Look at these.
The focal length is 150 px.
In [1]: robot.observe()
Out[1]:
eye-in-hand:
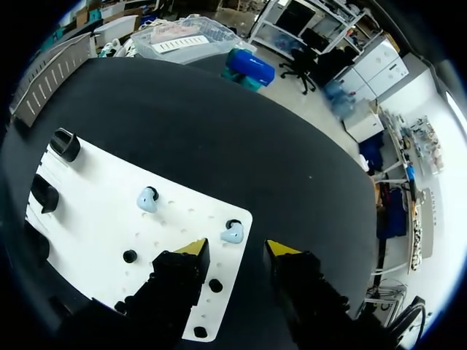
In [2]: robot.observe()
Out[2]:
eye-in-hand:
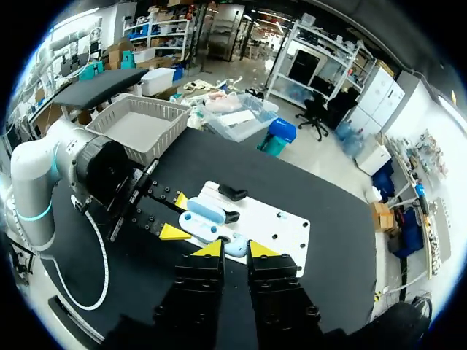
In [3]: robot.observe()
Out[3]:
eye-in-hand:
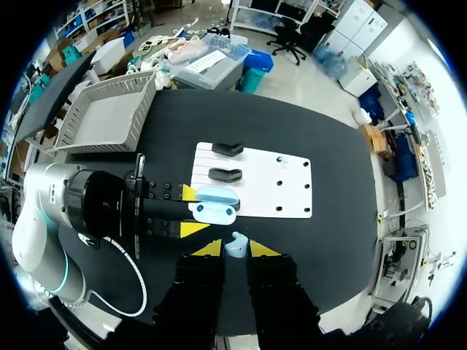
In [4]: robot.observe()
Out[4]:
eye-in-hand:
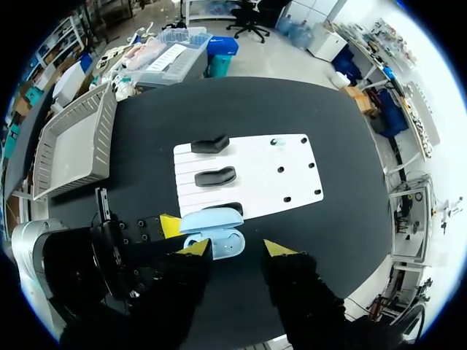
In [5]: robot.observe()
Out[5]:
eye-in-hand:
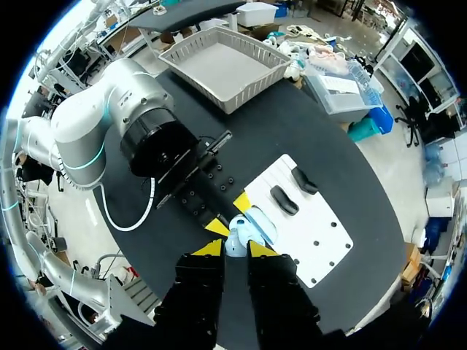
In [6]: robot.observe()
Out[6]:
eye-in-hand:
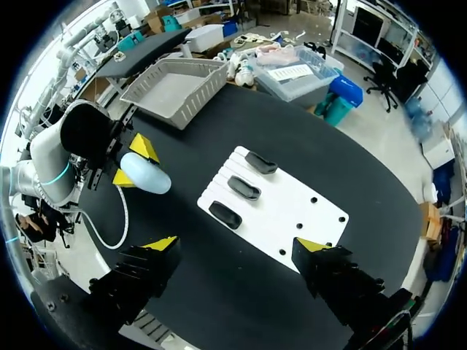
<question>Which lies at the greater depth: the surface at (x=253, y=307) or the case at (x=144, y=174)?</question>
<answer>the surface at (x=253, y=307)</answer>
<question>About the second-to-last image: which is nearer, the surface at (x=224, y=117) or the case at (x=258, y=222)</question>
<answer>the case at (x=258, y=222)</answer>
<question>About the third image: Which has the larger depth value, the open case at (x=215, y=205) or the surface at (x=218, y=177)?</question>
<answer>the surface at (x=218, y=177)</answer>
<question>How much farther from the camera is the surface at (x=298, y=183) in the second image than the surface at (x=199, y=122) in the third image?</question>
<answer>3.9 inches</answer>
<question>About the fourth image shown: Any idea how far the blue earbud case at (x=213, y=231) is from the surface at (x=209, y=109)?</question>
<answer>11.2 inches</answer>
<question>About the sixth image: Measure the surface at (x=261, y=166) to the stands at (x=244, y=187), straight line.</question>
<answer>2.1 inches</answer>
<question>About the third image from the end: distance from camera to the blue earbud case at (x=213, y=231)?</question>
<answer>4.6 inches</answer>
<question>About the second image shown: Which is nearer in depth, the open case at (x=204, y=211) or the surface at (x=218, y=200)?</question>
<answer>the open case at (x=204, y=211)</answer>
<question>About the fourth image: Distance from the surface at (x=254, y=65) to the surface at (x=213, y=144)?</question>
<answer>66.7 inches</answer>
